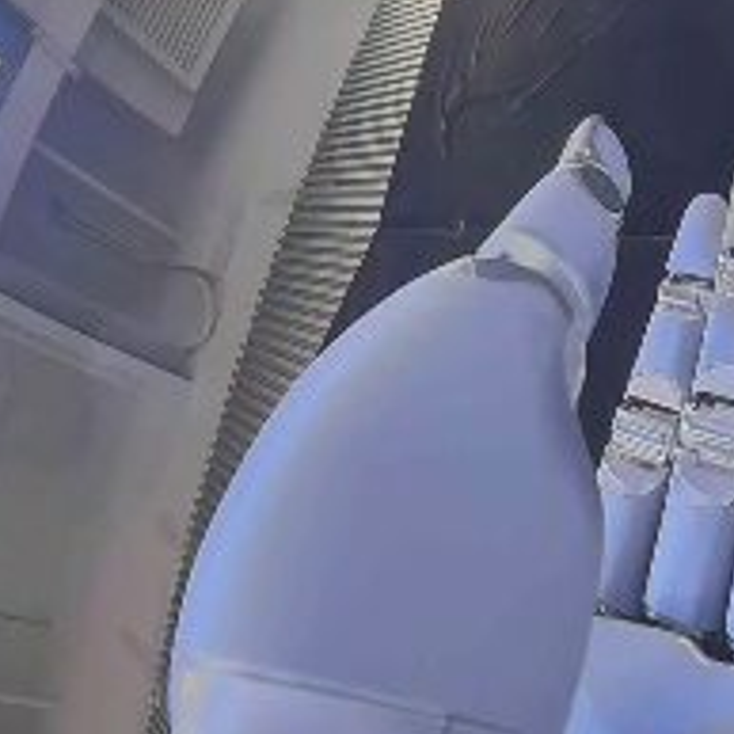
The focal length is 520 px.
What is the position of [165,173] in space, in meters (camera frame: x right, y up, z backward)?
(-0.786, 0.556, -1.904)

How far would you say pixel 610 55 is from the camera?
87.1 cm

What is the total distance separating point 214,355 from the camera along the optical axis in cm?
176.7

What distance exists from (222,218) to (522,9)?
1.226 m

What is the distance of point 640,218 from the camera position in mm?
747

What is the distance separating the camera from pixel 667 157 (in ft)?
2.398

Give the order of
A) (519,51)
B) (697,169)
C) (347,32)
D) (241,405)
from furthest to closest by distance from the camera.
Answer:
(347,32) > (241,405) > (519,51) > (697,169)

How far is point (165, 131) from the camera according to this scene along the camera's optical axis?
6.262ft

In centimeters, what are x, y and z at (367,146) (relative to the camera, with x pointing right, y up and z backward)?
(-1.6, 50.3, -145.8)

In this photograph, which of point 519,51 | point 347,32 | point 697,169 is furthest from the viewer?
point 347,32

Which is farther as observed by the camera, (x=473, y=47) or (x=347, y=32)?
(x=347, y=32)

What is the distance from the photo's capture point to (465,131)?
1138mm

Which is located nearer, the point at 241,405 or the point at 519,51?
the point at 519,51

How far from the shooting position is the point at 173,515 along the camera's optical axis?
67.68 inches

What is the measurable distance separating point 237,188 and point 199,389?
0.599 meters

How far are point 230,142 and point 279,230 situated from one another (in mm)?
395

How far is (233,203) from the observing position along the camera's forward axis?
6.247ft

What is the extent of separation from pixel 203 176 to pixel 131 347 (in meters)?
0.557

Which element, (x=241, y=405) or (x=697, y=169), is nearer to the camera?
(x=697, y=169)

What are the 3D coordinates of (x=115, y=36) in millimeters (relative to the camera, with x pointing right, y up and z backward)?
(-1013, 942, -1774)

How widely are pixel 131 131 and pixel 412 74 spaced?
44.39 inches

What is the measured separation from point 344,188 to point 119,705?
61.53 inches

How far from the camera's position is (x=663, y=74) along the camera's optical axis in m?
0.770
